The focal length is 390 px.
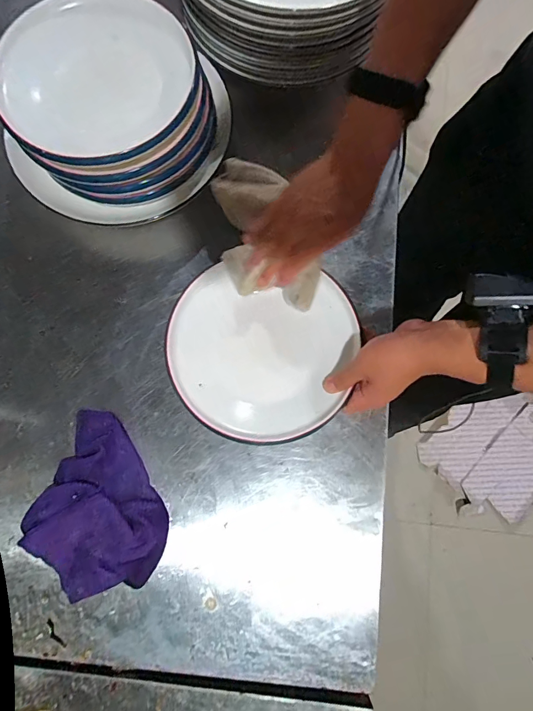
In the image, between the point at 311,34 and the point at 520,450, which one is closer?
the point at 311,34

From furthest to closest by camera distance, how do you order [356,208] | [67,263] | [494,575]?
[494,575] > [67,263] > [356,208]

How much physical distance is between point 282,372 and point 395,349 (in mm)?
143

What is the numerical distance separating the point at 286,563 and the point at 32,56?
67.5cm

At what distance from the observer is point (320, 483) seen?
488mm

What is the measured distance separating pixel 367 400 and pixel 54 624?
443 millimetres

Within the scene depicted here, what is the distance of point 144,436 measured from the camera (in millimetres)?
491

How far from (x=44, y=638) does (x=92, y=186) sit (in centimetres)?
52.6

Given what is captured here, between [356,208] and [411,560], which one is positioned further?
[411,560]

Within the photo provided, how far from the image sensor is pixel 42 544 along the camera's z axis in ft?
1.470

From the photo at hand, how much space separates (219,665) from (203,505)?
0.174 meters

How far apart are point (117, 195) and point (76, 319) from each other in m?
0.174

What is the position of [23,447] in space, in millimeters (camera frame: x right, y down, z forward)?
(-305, 115, 491)

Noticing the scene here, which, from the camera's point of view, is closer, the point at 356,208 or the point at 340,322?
the point at 356,208

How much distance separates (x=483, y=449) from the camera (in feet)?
4.240

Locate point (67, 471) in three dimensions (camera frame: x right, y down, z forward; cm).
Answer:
(-24.3, 14.1, 47.7)

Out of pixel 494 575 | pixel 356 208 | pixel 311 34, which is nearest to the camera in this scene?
pixel 356 208

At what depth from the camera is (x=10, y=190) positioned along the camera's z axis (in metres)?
0.573

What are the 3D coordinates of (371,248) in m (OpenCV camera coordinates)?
(0.147, -0.150, 0.546)

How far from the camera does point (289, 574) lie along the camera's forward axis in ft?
1.528

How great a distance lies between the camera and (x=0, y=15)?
634 mm

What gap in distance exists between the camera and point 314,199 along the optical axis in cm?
41.4

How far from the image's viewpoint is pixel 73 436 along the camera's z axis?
49.0cm
